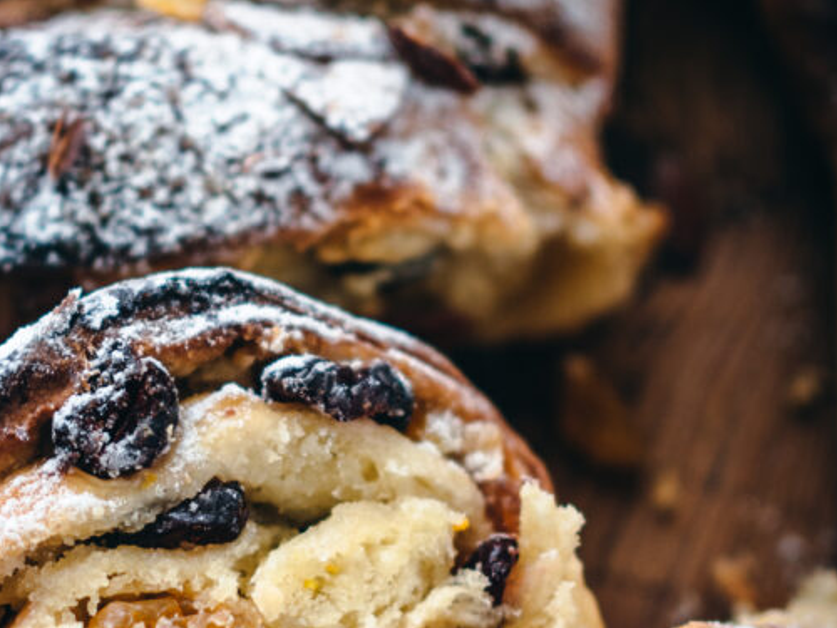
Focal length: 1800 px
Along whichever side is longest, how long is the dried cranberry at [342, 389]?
1.5 centimetres
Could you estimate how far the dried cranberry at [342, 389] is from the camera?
17.7 centimetres
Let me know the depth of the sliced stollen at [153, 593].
17.3 centimetres
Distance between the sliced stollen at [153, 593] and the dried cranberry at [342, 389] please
2.7 centimetres
